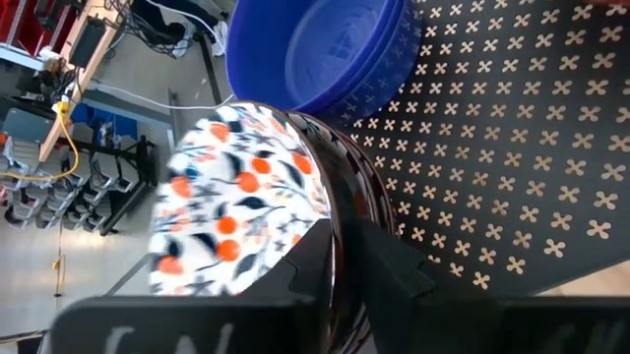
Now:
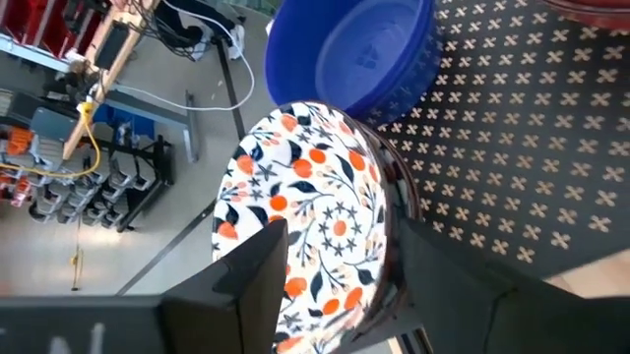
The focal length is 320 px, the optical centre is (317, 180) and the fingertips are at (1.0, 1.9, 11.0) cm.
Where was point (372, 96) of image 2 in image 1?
[339, 89]
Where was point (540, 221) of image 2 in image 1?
[531, 227]
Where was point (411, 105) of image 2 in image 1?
[389, 98]
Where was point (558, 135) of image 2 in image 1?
[550, 128]
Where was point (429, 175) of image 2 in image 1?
[408, 175]
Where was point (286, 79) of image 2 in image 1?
[252, 74]
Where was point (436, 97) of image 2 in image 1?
[415, 89]
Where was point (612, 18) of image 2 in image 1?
out of view
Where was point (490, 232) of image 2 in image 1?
[476, 239]
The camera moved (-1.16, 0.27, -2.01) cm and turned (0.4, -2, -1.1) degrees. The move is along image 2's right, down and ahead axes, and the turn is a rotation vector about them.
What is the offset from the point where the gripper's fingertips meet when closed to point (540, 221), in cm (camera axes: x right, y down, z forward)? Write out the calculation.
Match in image 1: (531, 227)
Lens distortion: small
Corrected for the turn = (531, 227) rotated by (-0.4, 2, 1.1) degrees = (547, 235)
Shift in y = 235 − 221 = 14 px
Pixels from centre = 235 − 180 = 55 px
Depth = (focal length × move down − pixels from centre × move ahead) ÷ shift = (320 × 0.27 − 55 × (-2.01)) ÷ 14 = (86.4 − (-110.55)) ÷ 14 = 196.95 ÷ 14 = 14.1 cm
Right of the camera ≈ 10.0 cm
Down from the camera ≈ 1.9 cm
Offset = (right, down, depth) − fingertips = (10.0, 1.9, 14.1) − (1.0, 1.9, 11.0) = (9.0, 0.0, 3.1) cm
Between the fingers? no
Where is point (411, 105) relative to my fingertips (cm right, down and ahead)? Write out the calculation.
Match in image 1: (389, 98)
Lens distortion: small
Corrected for the turn = (389, 98) rotated by (-0.4, 2, 1.1) degrees = (402, 101)
Shift in x = 402 − 411 = -9 px, too small to triangulate
Estimated depth ≈ 19.3 cm
Right of the camera = (x − centre x) × depth ÷ focal length = (411 − 317) × 19.3 ÷ 320 = 5.7 cm
Down from the camera = (y − centre y) × depth ÷ focal length = (105 − 180) × 19.3 ÷ 320 = -4.5 cm
Offset = (right, down, depth) − fingertips = (5.7, -4.5, 19.3) − (1.0, 1.9, 11.0) = (4.7, -6.4, 8.3) cm
Between the fingers? no
